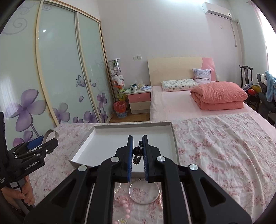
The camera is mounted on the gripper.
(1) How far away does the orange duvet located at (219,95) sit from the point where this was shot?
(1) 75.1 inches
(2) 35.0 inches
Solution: 2
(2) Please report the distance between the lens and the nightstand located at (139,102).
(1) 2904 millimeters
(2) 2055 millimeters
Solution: 2
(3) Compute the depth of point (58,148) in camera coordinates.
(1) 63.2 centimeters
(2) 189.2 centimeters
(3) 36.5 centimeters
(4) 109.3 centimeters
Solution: 3
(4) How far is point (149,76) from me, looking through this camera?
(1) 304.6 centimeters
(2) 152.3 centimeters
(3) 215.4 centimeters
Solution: 3
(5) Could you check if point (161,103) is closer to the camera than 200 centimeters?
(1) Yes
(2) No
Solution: 1
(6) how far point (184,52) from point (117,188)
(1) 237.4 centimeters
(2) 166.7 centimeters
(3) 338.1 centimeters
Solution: 1
